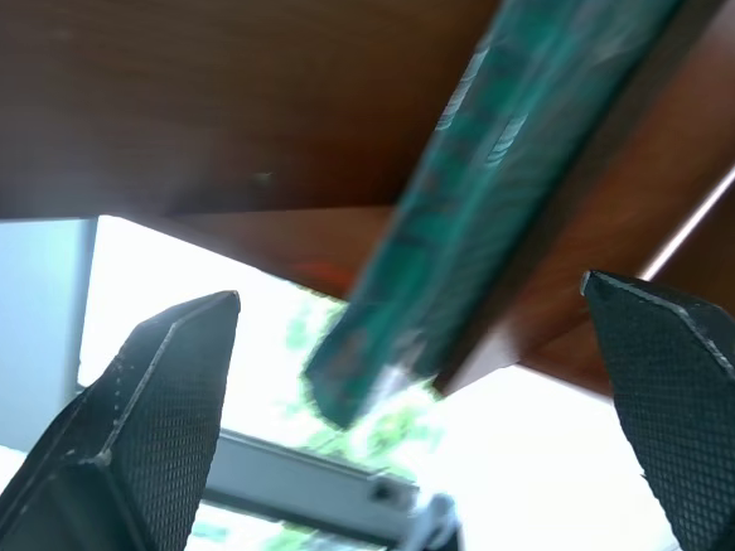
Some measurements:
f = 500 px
Operator: Distance from camera: which is greater, pixel (115, 497) or pixel (666, 295)?
Robot: pixel (666, 295)
Operator: I want to know how far pixel (682, 341) is from the camera.
Robot: 3 inches
Operator: how far away is pixel (75, 506) from the camera in this shot
Robot: 2 inches
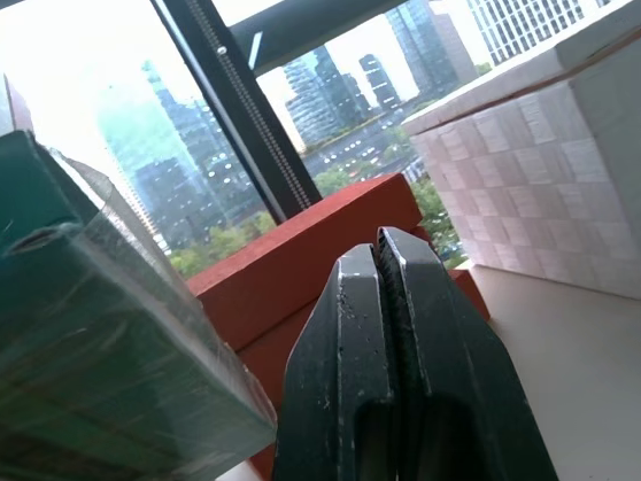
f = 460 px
Operator: Distance from camera: which is greater, pixel (512, 270) or pixel (345, 318)?
Robot: pixel (512, 270)
Operator: I want to know how far pixel (565, 179) is from the camera.
Robot: 13 inches
Operator: how far away is pixel (346, 323) from the camera in this shot
Robot: 3 inches
